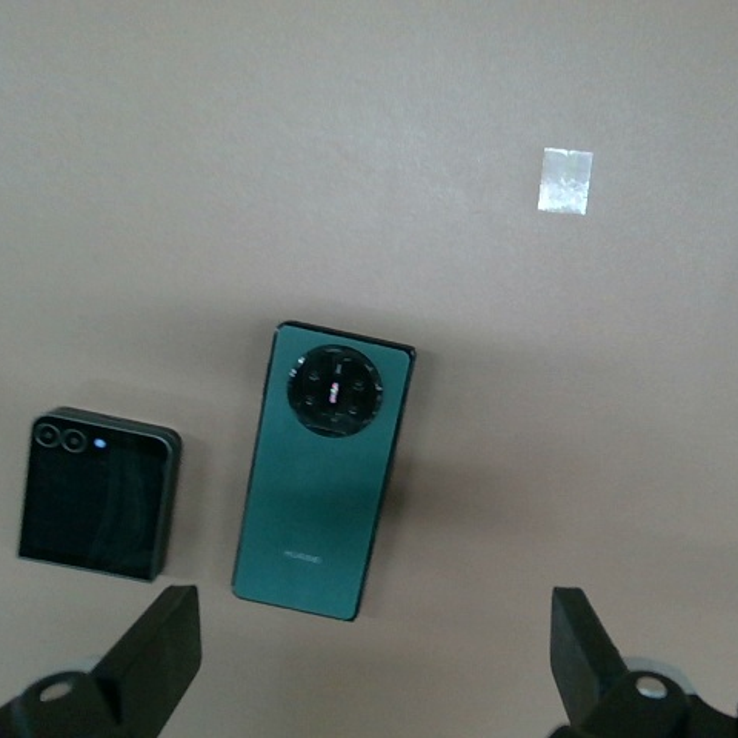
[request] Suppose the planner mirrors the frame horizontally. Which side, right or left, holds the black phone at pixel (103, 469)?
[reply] right
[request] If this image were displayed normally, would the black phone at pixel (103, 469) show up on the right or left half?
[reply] left
